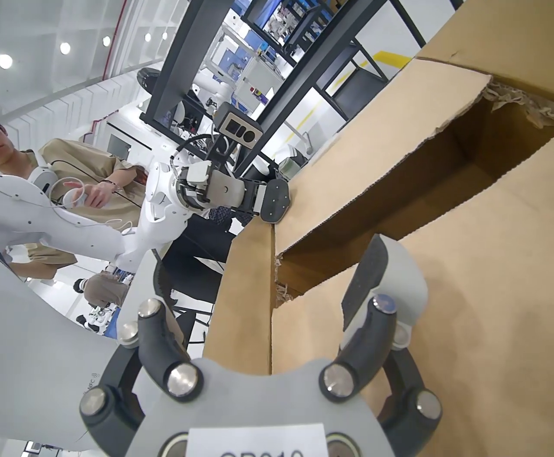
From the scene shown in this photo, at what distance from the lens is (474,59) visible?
13.1 centimetres

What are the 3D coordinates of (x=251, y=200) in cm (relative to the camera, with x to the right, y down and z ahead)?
(-3.0, -4.0, 29.0)

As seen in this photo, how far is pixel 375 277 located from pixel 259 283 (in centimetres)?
16.5

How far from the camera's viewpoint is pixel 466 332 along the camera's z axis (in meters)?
0.083

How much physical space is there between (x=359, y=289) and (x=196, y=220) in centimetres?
90.8

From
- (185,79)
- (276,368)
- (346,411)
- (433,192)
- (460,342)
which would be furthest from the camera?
(185,79)

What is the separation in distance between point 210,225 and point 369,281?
93.4 centimetres

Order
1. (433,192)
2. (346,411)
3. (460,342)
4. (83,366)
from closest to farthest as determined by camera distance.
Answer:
(346,411)
(460,342)
(433,192)
(83,366)

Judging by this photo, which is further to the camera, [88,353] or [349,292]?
[88,353]

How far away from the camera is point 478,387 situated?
0.236 ft

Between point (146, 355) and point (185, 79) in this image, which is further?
point (185, 79)

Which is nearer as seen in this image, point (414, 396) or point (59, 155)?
point (414, 396)

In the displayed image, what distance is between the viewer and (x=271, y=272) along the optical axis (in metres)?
0.226

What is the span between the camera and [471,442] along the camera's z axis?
0.065 m

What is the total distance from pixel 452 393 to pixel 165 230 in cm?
46.6

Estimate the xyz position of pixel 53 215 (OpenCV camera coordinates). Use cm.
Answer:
(-46.2, -3.2, 41.3)

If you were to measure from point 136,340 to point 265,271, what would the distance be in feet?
0.546

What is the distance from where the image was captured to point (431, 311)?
9.7 centimetres

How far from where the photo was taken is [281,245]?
0.823 feet

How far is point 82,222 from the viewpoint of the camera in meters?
0.453

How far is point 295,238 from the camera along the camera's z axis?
0.773ft

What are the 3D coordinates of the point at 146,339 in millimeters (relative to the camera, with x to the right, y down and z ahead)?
(-41, 36, 67)

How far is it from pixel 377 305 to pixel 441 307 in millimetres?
52
